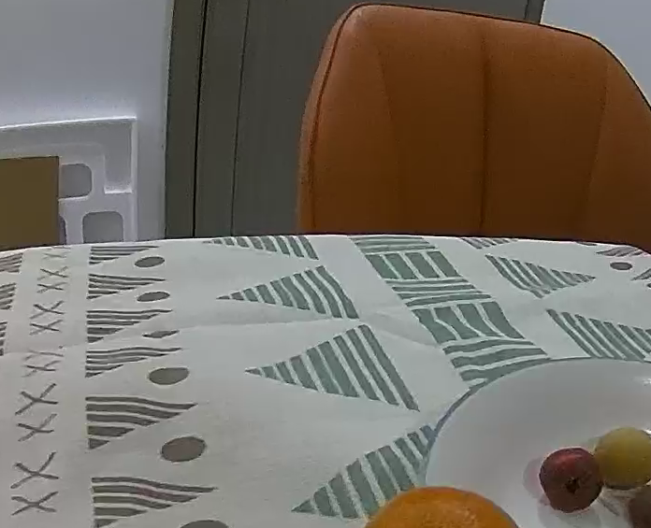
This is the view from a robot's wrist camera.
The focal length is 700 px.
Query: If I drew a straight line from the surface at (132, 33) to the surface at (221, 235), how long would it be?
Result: approx 0.538 m
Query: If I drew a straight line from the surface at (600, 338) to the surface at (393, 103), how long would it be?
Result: approx 0.379 m
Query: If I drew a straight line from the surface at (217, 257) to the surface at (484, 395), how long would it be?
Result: approx 0.227 m
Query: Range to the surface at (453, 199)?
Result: It's roughly 0.740 m from the lens.
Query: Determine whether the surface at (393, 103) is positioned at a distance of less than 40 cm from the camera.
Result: Nope.
